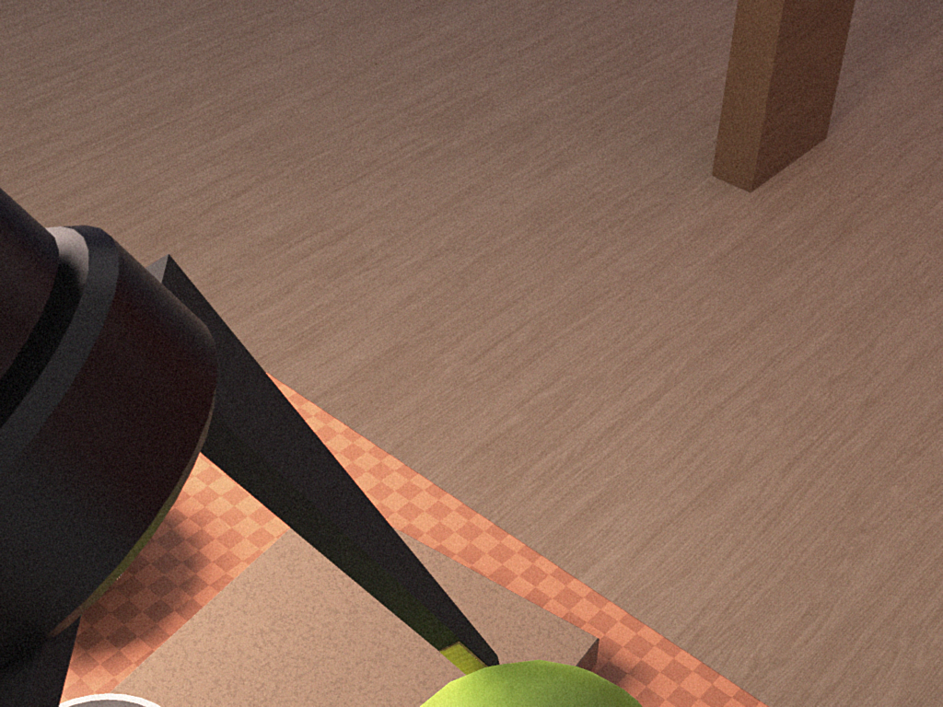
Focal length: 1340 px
Tell me the distance between the camera and the spot at (90, 592).
0.6 feet.
Need to know the nearer one: the spot at (80, 131) or the spot at (367, 296).
The spot at (367, 296).
i need the depth for the spot at (415, 91)
10.1 feet.
The spot at (80, 131) to the spot at (227, 651), how far?
8.0 feet.
